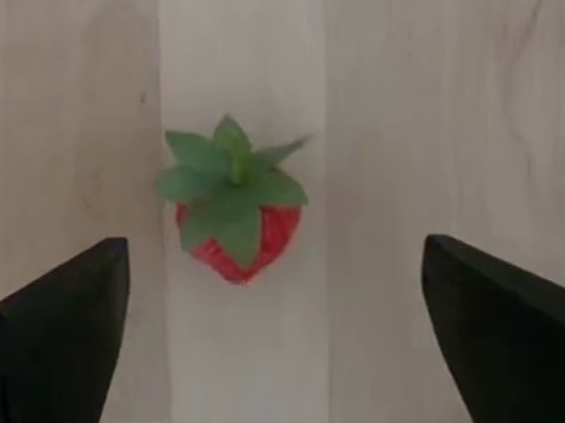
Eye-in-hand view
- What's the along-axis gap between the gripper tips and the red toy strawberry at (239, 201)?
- 32 mm.
